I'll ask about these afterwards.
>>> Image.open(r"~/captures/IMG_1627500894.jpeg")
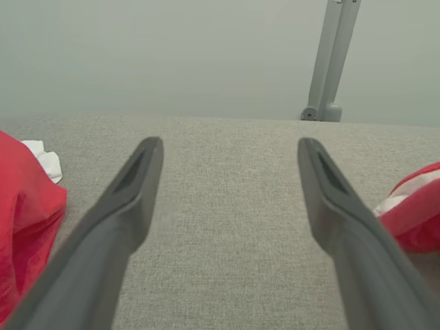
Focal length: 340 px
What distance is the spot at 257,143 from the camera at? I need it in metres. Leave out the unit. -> 0.383
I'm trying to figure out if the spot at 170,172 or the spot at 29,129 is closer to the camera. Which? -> spot at 170,172
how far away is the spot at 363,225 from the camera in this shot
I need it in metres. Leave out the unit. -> 0.074
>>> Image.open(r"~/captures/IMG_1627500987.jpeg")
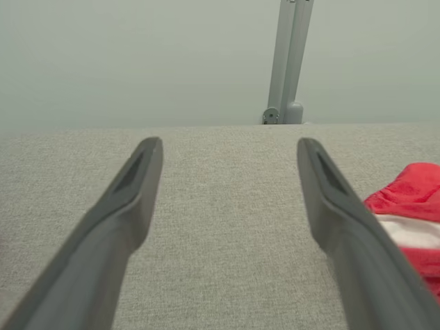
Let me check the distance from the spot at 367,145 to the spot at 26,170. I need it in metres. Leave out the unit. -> 0.372
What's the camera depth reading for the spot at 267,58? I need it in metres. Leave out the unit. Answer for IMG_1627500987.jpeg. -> 0.678
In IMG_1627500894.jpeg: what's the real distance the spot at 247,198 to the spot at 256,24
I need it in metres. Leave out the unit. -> 0.454
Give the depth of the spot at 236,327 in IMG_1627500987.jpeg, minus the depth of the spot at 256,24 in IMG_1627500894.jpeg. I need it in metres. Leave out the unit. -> -0.420
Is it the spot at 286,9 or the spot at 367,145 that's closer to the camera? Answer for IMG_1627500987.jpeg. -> spot at 367,145
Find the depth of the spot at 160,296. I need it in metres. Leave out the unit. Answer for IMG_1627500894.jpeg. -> 0.229
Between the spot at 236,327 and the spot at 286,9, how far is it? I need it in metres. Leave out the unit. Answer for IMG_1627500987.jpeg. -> 0.585
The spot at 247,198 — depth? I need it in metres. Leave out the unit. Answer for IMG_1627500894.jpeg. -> 0.304
